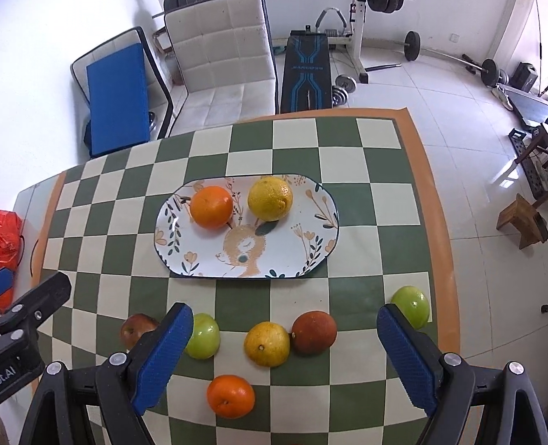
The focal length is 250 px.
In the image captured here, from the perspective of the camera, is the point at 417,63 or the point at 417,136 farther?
the point at 417,63

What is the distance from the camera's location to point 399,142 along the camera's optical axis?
0.406 m

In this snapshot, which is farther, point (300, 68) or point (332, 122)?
point (300, 68)

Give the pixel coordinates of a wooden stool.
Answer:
[523, 221]

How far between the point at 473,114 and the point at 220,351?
2.098 metres

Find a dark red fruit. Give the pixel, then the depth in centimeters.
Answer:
[313, 332], 26.4 centimeters

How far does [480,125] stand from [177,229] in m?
1.994

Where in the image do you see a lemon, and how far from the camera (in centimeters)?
(270, 198), 31.9 centimeters

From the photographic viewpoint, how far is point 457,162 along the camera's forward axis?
1.170 meters

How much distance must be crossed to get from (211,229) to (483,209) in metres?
1.410

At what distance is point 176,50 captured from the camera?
795mm

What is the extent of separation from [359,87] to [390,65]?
470 millimetres

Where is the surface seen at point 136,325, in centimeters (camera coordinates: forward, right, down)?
(28.5, -18.7, 13.5)

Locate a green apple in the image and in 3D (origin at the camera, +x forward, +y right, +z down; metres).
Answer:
(204, 336), at (0.281, -0.087, 0.138)

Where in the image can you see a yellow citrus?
(266,344)

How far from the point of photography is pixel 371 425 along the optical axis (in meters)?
0.241

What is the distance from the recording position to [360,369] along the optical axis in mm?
278

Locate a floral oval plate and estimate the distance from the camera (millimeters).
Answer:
[319, 253], 326 millimeters

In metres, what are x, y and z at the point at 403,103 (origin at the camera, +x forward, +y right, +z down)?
(1.383, 0.841, -0.802)

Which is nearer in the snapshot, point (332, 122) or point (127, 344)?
point (127, 344)

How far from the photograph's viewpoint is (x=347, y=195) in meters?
0.377

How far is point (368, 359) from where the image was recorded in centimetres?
28.2

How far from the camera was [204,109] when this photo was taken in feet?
3.034
